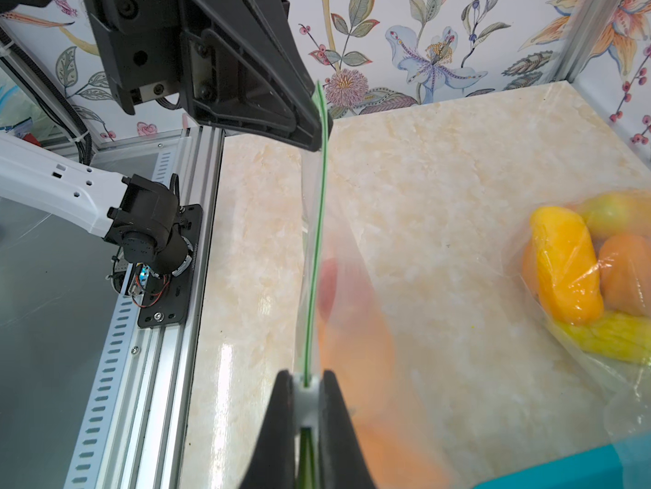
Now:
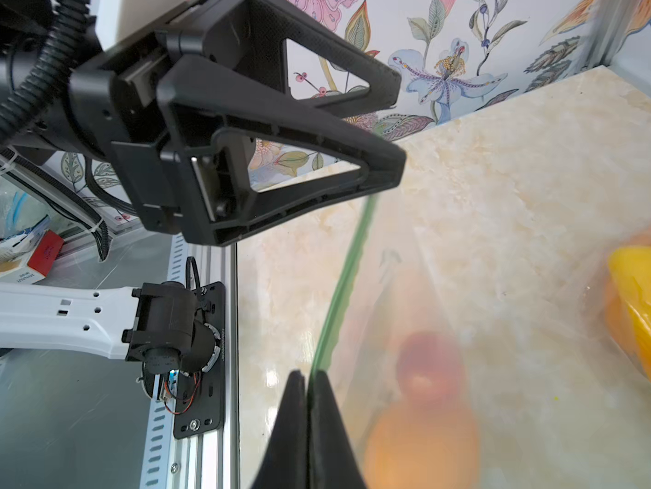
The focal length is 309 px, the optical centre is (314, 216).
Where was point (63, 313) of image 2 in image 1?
[57, 176]
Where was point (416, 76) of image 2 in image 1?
[408, 55]
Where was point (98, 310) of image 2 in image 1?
[89, 183]
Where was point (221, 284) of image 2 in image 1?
[199, 206]
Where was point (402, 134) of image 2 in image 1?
[387, 108]
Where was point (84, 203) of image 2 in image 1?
[72, 111]
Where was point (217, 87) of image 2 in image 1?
moved
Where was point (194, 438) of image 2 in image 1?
[157, 329]
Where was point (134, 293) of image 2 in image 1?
[123, 180]
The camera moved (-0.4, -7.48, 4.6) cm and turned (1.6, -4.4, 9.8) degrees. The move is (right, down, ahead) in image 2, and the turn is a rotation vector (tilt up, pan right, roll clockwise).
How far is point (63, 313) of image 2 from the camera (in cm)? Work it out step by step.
Same point in image 1: (57, 176)
Lens distortion: small, but non-square pixels can throw off triangulation
Depth by eye ≈ 31.5 cm
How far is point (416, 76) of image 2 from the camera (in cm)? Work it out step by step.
Same point in image 1: (408, 55)
Lens distortion: small, but non-square pixels can throw off triangulation
Depth by eye ≈ 55.1 cm
